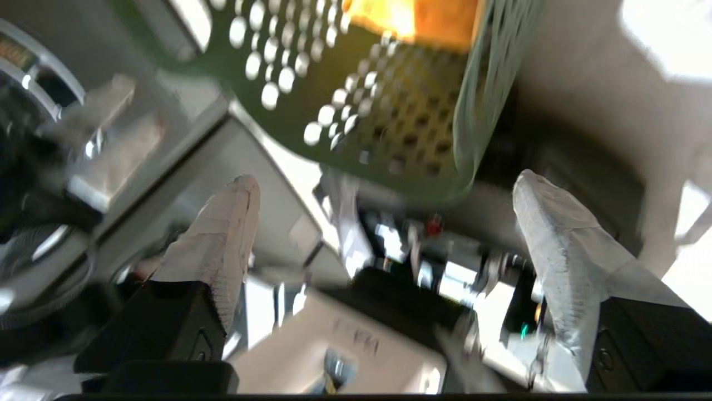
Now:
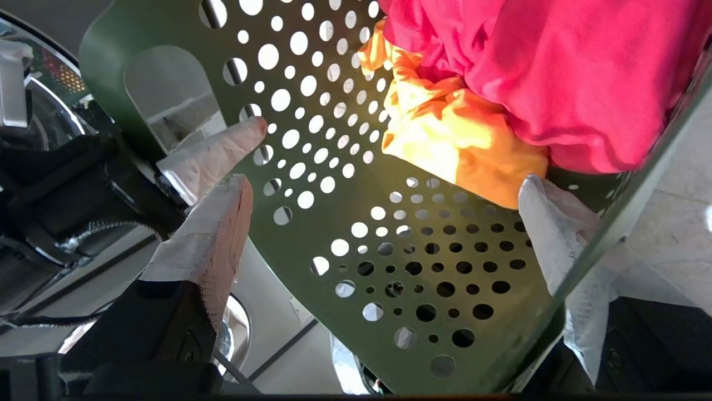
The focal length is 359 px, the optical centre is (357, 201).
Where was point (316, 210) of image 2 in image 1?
[310, 74]
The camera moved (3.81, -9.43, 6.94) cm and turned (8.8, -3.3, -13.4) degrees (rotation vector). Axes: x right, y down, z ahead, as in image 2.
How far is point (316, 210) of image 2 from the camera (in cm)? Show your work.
Same point in image 1: (310, 74)
Lens distortion: small
With the camera's turn undone = (310, 74) rotated by (-8.8, 3.3, 13.4) degrees = (355, 129)
Disparity in y = 129 - 210 = -81 px
Pixels from centre = 129 - 201 = -72 px
Depth = (focal length * move down - pixels from centre * move ahead) / disparity = (359 * (-9.43) - (-72) * 6.94) / (-81) = (-3385.37 - (-499.68)) / (-81) = -2885.69 / (-81) = 35.6 cm
